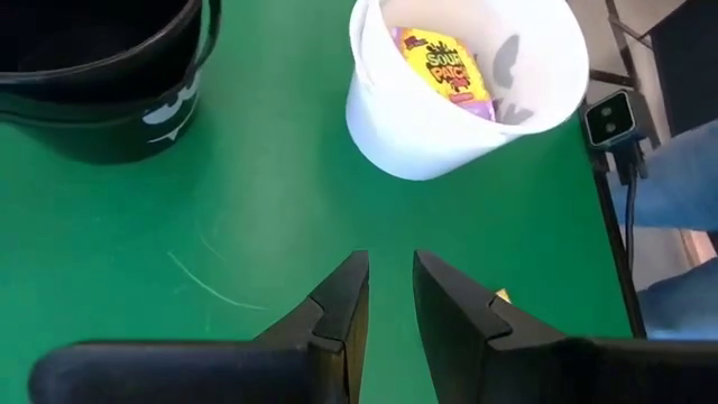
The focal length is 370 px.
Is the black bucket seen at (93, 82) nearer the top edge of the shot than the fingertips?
Yes.
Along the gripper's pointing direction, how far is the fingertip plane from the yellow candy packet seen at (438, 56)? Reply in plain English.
Projected onto the approach axis, the distance from the fingertips to the yellow candy packet seen at (438, 56) comes to 179mm.
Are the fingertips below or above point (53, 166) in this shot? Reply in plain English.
In the shot, the fingertips are below point (53, 166).
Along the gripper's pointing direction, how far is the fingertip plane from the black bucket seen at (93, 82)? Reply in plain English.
Projected onto the approach axis, the distance from the fingertips to the black bucket seen at (93, 82) comes to 61mm.
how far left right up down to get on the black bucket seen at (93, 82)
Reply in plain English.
The planar move that aligns the end effector with the black bucket seen at (93, 82) is 122mm left and 52mm up.
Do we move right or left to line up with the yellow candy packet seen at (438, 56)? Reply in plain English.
To center on the yellow candy packet seen at (438, 56), the arm must translate right.
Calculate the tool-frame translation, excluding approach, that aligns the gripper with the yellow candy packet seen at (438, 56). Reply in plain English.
To line the gripper up with the yellow candy packet seen at (438, 56) in its own frame, it should move 43mm right and 66mm up.
